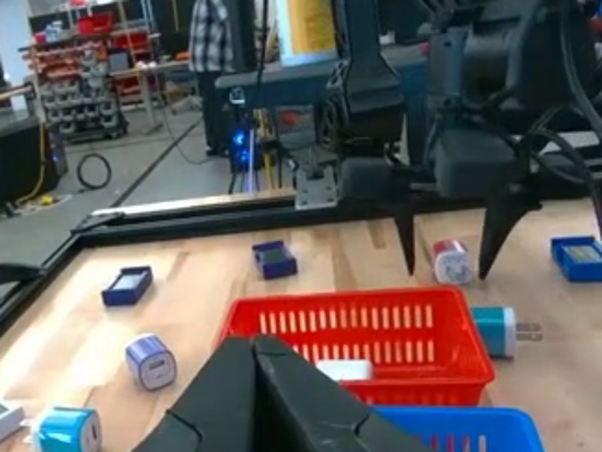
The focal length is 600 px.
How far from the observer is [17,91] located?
4.55 metres

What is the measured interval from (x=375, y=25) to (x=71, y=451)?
52.4 cm

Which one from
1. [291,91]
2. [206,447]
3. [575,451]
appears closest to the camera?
[206,447]

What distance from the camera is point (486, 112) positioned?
471 millimetres

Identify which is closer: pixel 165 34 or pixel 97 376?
pixel 97 376

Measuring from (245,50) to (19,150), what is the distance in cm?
336.4

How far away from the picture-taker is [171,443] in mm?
63

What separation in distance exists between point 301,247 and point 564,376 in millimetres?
316

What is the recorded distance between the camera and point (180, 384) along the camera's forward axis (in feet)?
1.42

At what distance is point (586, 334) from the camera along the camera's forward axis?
17.95 inches

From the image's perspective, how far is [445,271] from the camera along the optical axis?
21.53 inches

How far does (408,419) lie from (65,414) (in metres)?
0.21

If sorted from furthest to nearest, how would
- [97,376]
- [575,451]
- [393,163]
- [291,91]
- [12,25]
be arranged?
[12,25], [291,91], [393,163], [97,376], [575,451]

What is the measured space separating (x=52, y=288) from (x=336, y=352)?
1.195 ft

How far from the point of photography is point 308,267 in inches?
24.31

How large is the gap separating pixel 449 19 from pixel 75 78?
4858 mm

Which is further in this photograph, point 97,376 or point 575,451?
point 97,376

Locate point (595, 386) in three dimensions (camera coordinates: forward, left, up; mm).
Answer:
(397, -177, -99)

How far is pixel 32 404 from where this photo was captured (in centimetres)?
41.8

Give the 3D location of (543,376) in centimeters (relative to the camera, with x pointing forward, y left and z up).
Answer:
(41.1, -15.2, -9.7)

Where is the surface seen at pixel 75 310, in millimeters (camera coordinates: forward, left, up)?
(568, 226, -84)

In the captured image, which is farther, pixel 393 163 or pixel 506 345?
pixel 393 163

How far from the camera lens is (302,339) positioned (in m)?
0.42
